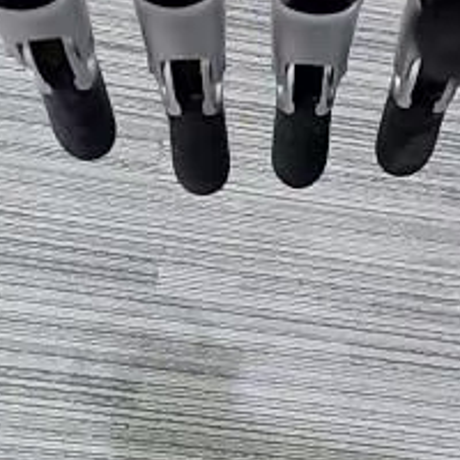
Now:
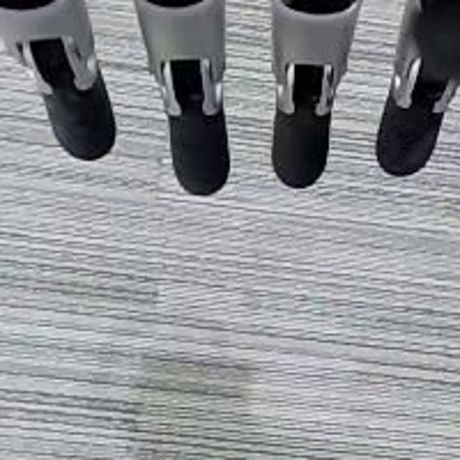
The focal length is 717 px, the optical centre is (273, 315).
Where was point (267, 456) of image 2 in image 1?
[263, 435]
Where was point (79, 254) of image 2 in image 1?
[78, 233]
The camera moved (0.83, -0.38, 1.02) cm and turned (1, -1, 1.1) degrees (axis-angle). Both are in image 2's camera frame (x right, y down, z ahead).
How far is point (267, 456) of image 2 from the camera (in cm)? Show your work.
Same point in image 1: (263, 435)
Lens distortion: small
With the camera's turn undone = (263, 435) rotated by (-1, 1, -1.1) degrees = (278, 448)
Disparity in x = 278 − 267 = 11 px
Pixels from centre = 278 − 273 = 5 px
Depth = (focal length × move right − pixels from centre × move ahead) ÷ disparity = (717 × 0.83 − 5 × 1.02) ÷ 11 = (595.11 − 5.1) ÷ 11 = 590.01 ÷ 11 = 53.6 cm
